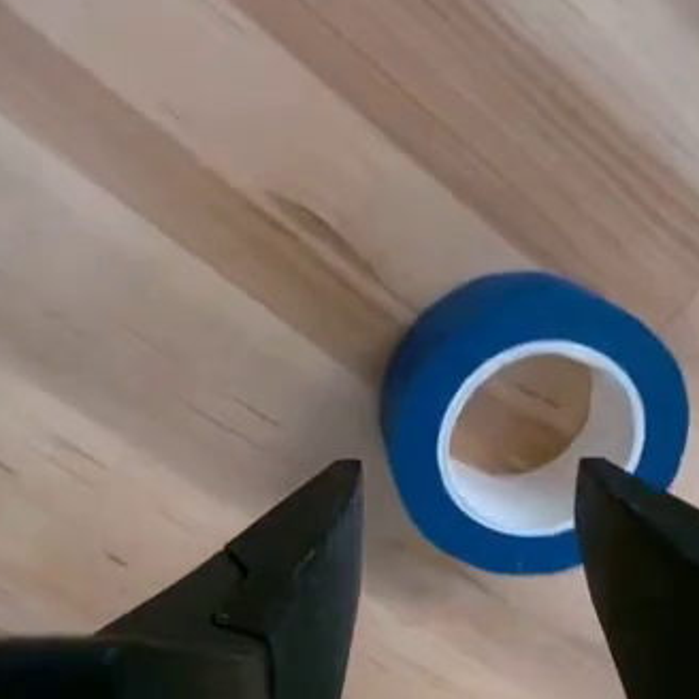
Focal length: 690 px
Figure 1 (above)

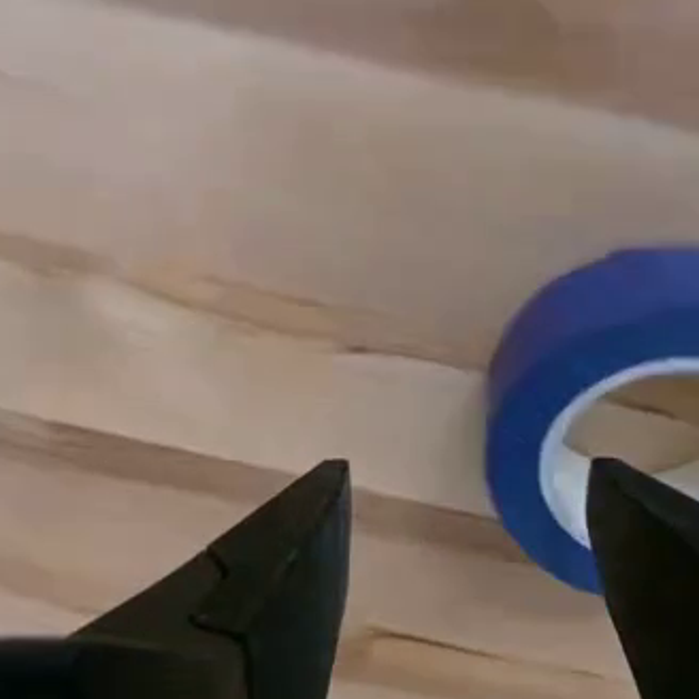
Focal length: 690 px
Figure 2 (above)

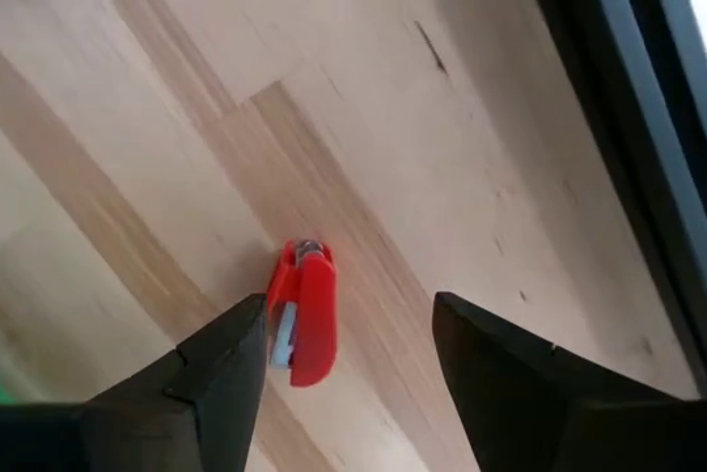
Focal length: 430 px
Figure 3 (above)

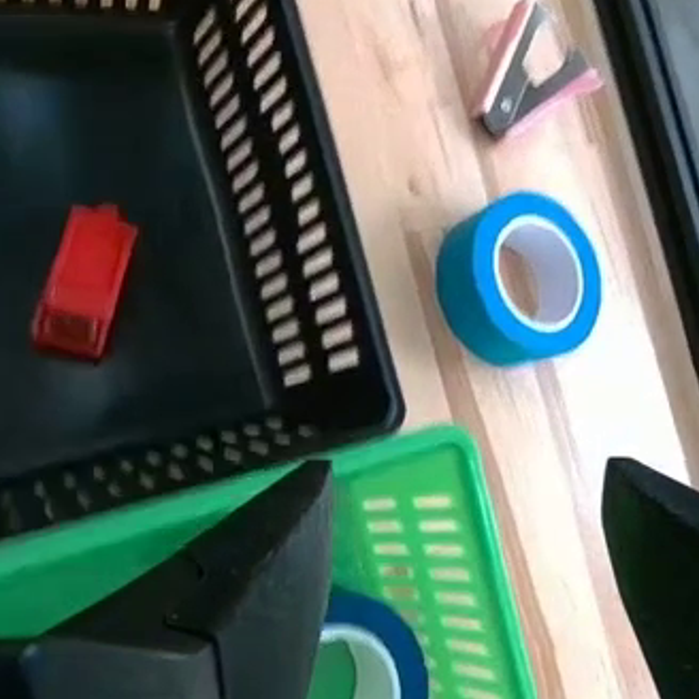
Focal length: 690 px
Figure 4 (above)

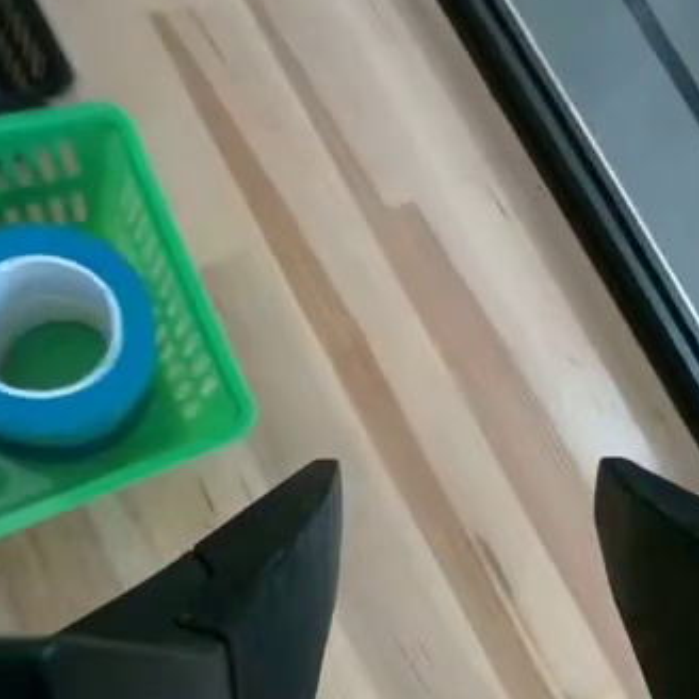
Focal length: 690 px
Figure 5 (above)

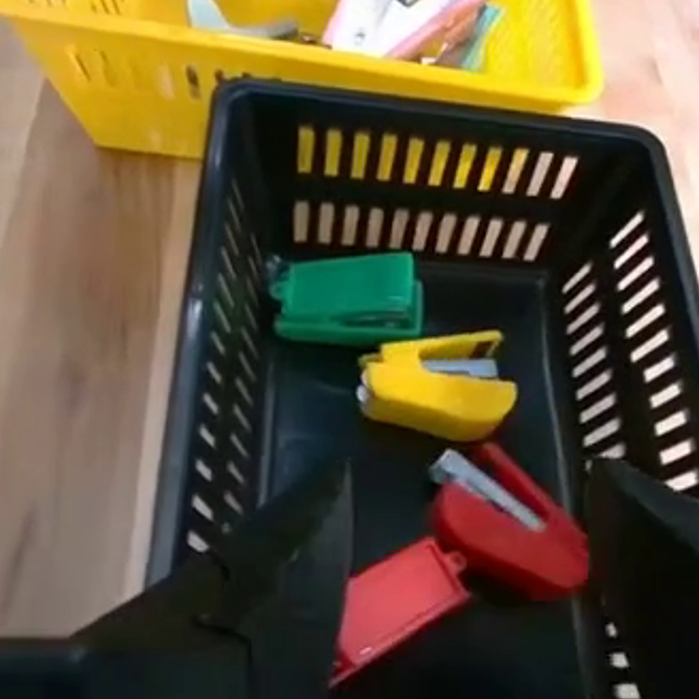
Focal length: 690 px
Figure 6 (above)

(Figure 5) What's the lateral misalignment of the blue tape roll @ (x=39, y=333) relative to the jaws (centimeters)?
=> left by 13.7 centimetres
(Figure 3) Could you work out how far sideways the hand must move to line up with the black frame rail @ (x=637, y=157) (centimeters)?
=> right by 7.7 centimetres
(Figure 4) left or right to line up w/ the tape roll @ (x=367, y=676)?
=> left
